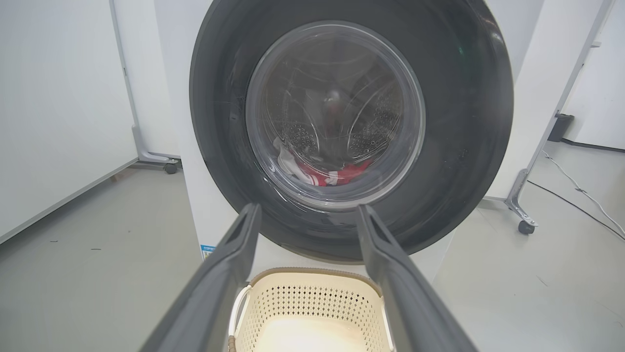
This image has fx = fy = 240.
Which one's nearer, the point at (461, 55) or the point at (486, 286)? The point at (461, 55).
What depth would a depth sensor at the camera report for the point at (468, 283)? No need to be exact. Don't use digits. Seven hundred thirty-four millimetres.
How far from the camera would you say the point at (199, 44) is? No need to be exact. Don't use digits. Three hundred fifty-three millimetres.
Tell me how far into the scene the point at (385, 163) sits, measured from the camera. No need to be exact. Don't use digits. Four hundred sixty-five millimetres.
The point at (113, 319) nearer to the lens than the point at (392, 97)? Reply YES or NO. NO.
